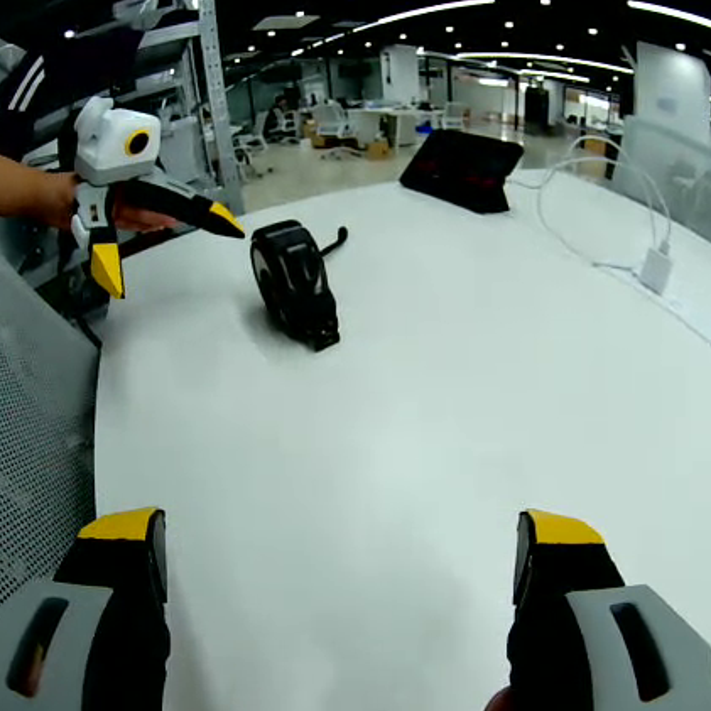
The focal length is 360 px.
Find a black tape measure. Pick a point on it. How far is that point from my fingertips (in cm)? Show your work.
Where the fingertips would meet: pixel (354, 498), depth ≈ 12.5 cm
Black tape measure: pixel (287, 257), depth ≈ 26.4 cm
Forward = object depth − fingertip depth = 26.4 − 12.5 = 13.9 cm
Right of the fingertips ≈ -4.6 cm
Down from the fingertips ≈ -12.1 cm
Straight-line distance = √(forward² + right² + down²) = √(13.9² + (-4.6)² + (-12.1)²) = 19.0 cm
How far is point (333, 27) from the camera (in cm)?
422.9
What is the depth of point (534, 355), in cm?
25.6
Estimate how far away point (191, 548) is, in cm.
15.9
